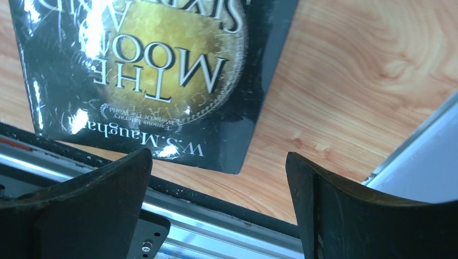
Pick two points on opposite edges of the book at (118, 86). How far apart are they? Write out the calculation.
True size ~ 15.4 cm
Endpoints: (26, 86), (268, 86)
Size in the image = 268 - 26 = 242 px
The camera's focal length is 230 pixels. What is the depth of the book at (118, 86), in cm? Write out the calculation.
Depth = focal length * true size / size in the image = 230 * 15.4 / 242 = 14.6 cm
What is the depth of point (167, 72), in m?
0.139
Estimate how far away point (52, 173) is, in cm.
20.1
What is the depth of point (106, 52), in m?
0.134
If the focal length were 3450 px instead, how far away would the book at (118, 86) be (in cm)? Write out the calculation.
Depth = focal length * true size / size in the image = 3450 * 15.4 / 242 = 219.5 cm
